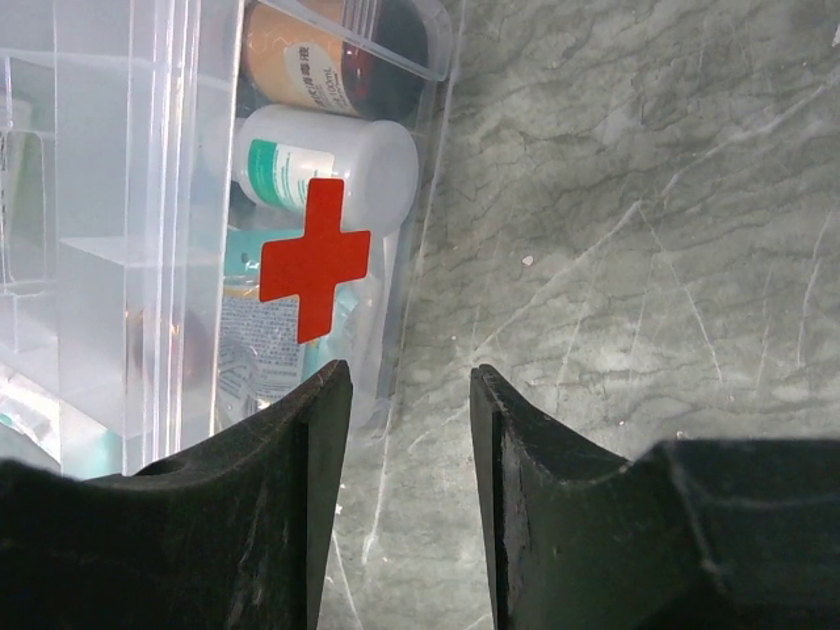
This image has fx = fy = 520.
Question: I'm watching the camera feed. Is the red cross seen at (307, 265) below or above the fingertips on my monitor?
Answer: Above.

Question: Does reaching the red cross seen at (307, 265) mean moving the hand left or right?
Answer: Left.

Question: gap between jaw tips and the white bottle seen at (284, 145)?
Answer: Approximately 0.111 m.

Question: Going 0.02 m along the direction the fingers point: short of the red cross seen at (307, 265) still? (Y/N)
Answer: Y.

